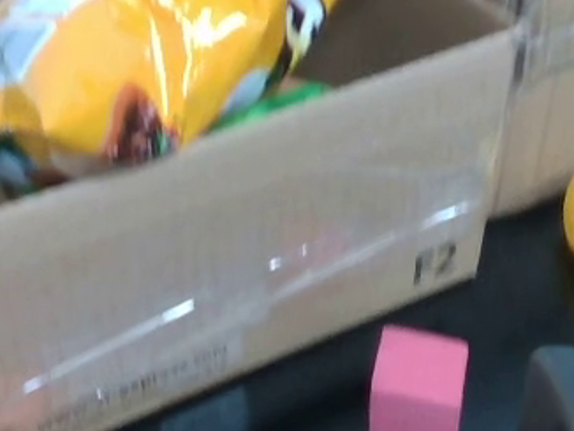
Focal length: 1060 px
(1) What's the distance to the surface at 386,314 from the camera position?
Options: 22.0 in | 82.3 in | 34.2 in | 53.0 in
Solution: 22.0 in
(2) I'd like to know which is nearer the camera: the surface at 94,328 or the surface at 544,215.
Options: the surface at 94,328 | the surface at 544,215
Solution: the surface at 94,328
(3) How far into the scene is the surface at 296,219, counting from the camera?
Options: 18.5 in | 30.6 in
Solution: 18.5 in
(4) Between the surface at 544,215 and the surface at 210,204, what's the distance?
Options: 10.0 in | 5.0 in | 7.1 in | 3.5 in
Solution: 10.0 in
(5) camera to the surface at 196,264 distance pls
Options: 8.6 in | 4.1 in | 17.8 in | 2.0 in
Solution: 17.8 in
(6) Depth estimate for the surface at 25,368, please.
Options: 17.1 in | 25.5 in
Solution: 17.1 in
